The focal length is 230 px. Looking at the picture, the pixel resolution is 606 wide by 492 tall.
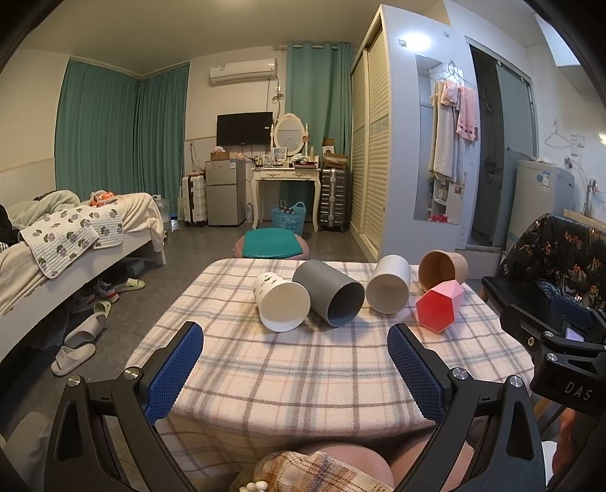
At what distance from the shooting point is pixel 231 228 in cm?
272.4

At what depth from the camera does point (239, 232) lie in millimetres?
2546

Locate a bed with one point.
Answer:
(75, 242)

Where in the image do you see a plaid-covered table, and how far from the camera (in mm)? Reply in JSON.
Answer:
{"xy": [303, 379], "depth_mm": 231}

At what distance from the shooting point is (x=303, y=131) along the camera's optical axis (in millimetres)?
2519

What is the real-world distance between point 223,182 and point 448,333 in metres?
2.70

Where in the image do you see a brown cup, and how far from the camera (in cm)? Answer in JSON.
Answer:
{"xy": [442, 267], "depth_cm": 40.8}

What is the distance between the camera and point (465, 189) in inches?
49.24

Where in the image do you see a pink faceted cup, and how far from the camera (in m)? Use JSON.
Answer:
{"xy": [439, 306], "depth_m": 0.281}

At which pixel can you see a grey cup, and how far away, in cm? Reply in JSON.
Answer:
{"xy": [330, 296], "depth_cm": 29.3}

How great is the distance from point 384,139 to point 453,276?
1405 millimetres

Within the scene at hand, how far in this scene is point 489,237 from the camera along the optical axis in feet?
6.32

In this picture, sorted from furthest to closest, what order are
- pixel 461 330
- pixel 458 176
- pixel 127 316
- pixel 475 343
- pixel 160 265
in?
pixel 160 265, pixel 458 176, pixel 127 316, pixel 461 330, pixel 475 343

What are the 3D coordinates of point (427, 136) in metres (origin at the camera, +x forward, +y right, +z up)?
(1.169, 0.854, 0.795)

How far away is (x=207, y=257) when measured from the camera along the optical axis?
1860 millimetres

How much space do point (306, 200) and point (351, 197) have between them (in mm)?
532

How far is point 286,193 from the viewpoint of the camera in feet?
8.91

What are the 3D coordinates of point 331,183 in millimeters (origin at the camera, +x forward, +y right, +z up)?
(2387, 398, 814)

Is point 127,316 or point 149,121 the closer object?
point 127,316

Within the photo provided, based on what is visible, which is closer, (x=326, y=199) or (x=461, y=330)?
(x=461, y=330)

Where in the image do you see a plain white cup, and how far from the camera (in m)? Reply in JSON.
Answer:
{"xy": [389, 282], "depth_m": 0.325}

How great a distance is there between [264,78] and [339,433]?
11.031ft

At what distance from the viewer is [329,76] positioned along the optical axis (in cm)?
225.4
